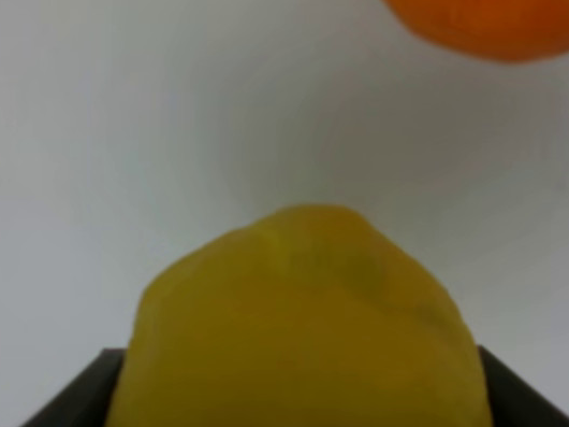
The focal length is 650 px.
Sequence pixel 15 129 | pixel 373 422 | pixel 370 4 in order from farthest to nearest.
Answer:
pixel 15 129
pixel 370 4
pixel 373 422

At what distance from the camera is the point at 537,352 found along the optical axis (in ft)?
0.613

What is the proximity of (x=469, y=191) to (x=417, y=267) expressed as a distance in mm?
24

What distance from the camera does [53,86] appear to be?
164 mm

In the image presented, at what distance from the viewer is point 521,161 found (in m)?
0.162

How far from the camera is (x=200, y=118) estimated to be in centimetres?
16.4

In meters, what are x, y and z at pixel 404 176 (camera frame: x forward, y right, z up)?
(0.166, 0.030, 0.009)

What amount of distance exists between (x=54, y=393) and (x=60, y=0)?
12.2cm

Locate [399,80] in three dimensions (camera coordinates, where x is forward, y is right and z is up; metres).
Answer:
(0.155, 0.027, 0.031)

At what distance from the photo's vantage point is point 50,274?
0.189 meters

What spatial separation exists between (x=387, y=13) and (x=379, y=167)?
37 mm

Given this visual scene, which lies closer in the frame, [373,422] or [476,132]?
[373,422]

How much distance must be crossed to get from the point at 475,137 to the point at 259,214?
0.058 meters

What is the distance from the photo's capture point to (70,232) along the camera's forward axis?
18.2 cm

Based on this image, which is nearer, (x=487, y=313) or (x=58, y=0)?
(x=58, y=0)

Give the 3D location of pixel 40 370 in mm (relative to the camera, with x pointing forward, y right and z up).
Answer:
(206, -76, -49)

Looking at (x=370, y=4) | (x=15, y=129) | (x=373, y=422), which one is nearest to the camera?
(x=373, y=422)

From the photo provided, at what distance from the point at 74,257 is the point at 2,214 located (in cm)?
2.2

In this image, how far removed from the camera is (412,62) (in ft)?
0.503

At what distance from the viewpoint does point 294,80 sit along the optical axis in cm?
15.7

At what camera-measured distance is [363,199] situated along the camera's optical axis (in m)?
0.170

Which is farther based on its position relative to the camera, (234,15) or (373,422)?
(234,15)

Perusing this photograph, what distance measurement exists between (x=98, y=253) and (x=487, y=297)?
10.9cm
